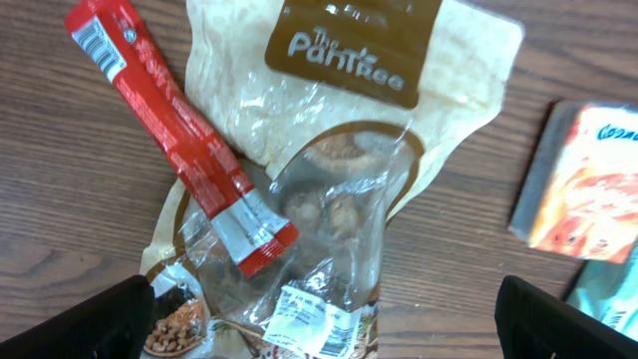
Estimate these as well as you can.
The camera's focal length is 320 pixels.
Q: Am I right that point (141, 208) is closer to the camera than point (392, 79), or not?
A: no
Q: I want to know how far point (557, 238) is from the camera. (in cm)
A: 16.5
Q: Point (609, 186) or point (565, 274): which one is farther away from the camera?
A: point (565, 274)
Q: How distant is point (141, 208) from point (565, 274) (cm)?
A: 25.8
Q: What's the camera's distance to point (361, 196) (cm)?
A: 15.4
Q: What is the distance between the camera and point (177, 168) (cm)?
A: 15.4
Q: How far is point (557, 238) located from point (177, 168) (cm)?
A: 19.4
